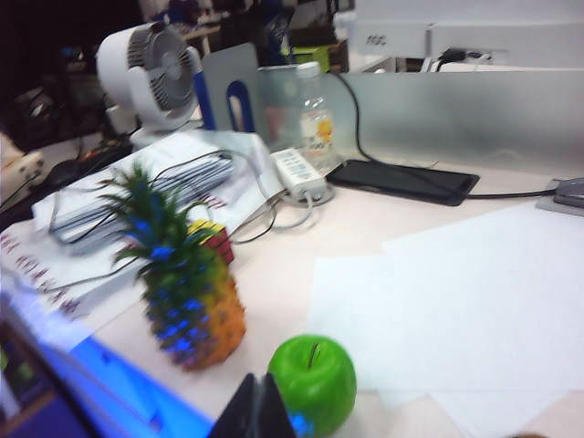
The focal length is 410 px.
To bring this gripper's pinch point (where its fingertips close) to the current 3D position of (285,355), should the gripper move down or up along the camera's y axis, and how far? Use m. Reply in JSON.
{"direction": "down", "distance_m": 0.082}

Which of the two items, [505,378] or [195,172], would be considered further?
[195,172]

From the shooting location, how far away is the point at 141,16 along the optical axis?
4.411 ft

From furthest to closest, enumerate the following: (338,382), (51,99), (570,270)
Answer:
(51,99) > (570,270) > (338,382)

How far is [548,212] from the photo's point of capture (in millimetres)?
589

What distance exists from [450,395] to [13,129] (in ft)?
4.091

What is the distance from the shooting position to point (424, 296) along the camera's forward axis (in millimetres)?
486

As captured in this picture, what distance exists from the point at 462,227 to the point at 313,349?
0.335 metres

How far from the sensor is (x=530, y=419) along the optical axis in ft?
1.126

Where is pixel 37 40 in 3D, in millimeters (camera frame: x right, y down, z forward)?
(-697, -476, 1116)

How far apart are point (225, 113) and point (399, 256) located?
20.57 inches

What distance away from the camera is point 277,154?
0.846 metres

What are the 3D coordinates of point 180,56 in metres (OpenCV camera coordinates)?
(-0.288, -0.397, 1.026)

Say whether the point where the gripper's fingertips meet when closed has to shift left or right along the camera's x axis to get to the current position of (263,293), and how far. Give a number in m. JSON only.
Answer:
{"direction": "left", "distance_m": 0.035}

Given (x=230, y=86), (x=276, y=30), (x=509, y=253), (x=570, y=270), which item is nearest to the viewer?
(x=570, y=270)

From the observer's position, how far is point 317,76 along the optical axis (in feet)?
2.505

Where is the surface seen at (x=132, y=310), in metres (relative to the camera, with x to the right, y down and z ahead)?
(-0.220, 0.124, 0.556)

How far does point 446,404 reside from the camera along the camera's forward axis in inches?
14.43

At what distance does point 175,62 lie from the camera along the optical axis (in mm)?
1015

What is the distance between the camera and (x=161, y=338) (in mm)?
416

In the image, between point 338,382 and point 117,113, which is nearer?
point 338,382

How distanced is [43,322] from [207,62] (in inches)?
21.53

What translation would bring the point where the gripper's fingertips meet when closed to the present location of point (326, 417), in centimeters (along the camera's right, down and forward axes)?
(3.2, 12.1, 23.5)

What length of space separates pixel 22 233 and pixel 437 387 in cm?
72.4

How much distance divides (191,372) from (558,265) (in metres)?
0.440

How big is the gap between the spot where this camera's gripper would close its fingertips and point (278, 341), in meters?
0.381

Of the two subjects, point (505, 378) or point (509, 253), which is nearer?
point (505, 378)
